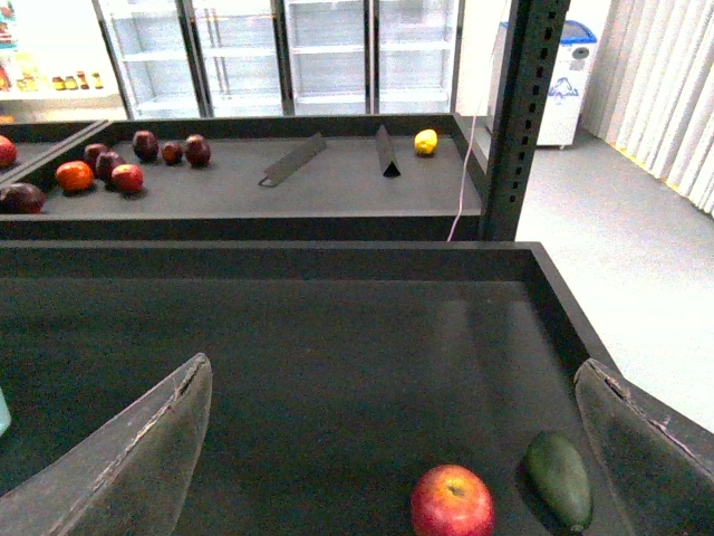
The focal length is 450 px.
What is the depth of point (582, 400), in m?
0.099
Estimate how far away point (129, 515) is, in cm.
7.0
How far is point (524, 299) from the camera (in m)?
0.768
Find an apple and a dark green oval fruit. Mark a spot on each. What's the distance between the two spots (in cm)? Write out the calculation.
Apple: pixel (452, 503), depth: about 40.8 cm
Dark green oval fruit: pixel (558, 478), depth: about 45.0 cm
Offset across the image: about 11.8 cm
Depth offset = 45.0 - 40.8 = 4.2 cm
Total distance = sqrt(offset across the image^2 + depth offset^2) = sqrt(11.8^2 + 4.2^2) = 12.5 cm
